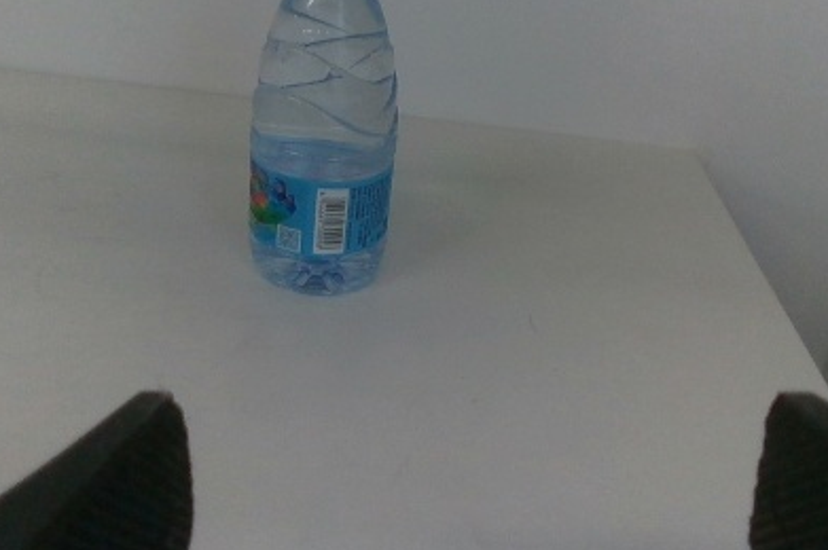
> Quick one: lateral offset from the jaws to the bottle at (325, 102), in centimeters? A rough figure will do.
About 5 cm to the left, I think.
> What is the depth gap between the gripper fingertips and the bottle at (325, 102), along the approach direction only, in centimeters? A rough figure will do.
Something like 30 cm.
